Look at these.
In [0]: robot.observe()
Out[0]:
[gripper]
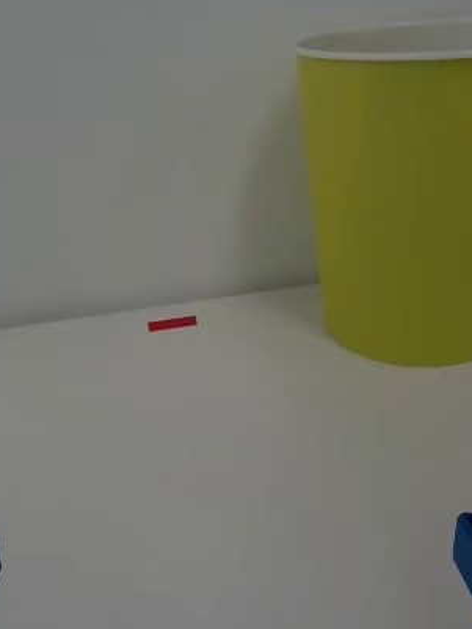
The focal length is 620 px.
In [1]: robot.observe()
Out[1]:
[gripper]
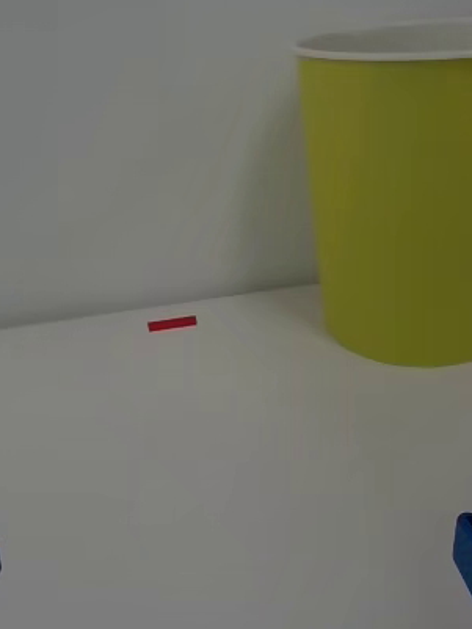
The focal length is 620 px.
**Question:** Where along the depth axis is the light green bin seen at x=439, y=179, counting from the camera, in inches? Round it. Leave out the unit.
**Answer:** 16

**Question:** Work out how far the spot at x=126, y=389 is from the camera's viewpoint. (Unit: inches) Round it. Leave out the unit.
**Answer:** 20

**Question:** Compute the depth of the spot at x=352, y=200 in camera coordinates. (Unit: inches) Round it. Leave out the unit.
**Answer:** 18

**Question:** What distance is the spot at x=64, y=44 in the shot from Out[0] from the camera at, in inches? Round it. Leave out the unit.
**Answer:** 20

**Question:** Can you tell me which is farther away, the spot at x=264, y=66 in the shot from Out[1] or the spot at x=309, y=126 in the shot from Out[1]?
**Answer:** spot at x=264, y=66 in the shot from Out[1]

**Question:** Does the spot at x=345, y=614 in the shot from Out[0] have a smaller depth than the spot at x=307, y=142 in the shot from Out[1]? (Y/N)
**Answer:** Y

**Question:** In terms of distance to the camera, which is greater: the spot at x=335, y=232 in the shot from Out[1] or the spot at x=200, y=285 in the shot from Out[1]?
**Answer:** spot at x=200, y=285 in the shot from Out[1]

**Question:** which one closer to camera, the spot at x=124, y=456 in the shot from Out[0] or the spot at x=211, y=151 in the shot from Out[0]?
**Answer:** spot at x=124, y=456 in the shot from Out[0]

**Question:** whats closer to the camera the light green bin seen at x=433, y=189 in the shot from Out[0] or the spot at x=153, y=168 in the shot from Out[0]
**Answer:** light green bin seen at x=433, y=189 in the shot from Out[0]

